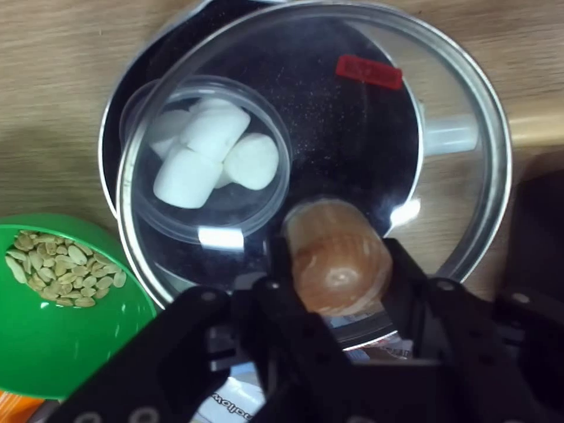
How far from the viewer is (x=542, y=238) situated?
315 mm

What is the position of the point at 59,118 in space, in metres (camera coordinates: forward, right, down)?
(0.273, -0.145, -0.060)

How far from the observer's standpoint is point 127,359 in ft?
0.299

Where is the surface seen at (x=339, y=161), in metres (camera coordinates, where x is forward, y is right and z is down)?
(0.192, 0.025, -0.022)

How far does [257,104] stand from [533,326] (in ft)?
0.404

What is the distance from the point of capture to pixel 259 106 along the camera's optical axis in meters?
0.179

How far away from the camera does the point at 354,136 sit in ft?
0.615

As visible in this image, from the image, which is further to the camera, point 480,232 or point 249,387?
point 249,387

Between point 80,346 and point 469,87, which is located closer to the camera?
point 469,87

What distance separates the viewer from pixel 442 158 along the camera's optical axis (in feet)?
1.054

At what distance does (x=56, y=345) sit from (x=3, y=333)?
3.8cm

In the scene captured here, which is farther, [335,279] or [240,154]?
[240,154]

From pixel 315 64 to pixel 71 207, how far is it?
222 millimetres

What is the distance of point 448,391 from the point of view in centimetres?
9.0

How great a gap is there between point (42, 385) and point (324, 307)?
0.270 meters

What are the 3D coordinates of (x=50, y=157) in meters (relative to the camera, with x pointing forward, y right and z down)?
(0.286, -0.158, -0.037)

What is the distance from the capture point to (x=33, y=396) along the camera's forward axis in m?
0.309

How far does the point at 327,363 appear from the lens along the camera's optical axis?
8.7 centimetres

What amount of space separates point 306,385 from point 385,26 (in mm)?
137

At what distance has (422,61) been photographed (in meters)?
0.174

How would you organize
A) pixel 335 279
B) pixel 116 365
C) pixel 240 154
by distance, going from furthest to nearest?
pixel 240 154, pixel 335 279, pixel 116 365

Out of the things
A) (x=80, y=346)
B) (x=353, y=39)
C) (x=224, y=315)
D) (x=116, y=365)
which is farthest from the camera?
(x=80, y=346)

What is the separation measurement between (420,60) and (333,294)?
99 mm
